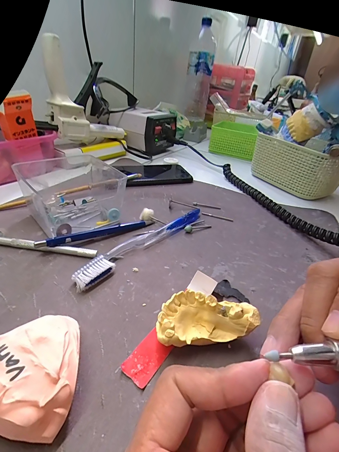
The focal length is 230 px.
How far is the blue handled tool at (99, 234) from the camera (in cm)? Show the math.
Edge pixels: (34, 245), (152, 222)
True span across the view ≈ 13.5 cm
Span in pixels = √((152 − 34)² + (245 − 222)²) = 120 px
Depth = focal length × true span / span in pixels = 230 × 13.5 / 120 = 25.9 cm
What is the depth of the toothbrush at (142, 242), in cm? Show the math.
Edge pixels: (75, 286), (199, 208)
True span across the view ≈ 16.5 cm
Span in pixels = √((199 − 75)² + (286 − 208)²) = 146 px
Depth = focal length × true span / span in pixels = 230 × 16.5 / 146 = 26.0 cm
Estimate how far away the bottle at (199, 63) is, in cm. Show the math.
Edge pixels: (208, 16), (191, 121)
True span across the view ≈ 36.6 cm
Span in pixels = √((208 − 191)² + (121 − 16)²) = 106 px
Depth = focal length × true span / span in pixels = 230 × 36.6 / 106 = 79.4 cm
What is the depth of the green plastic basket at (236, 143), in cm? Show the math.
Edge pixels: (210, 135), (255, 144)
True span across the view ≈ 12.6 cm
Span in pixels = √((255 − 210)² + (144 − 135)²) = 46 px
Depth = focal length × true span / span in pixels = 230 × 12.6 / 46 = 63.0 cm
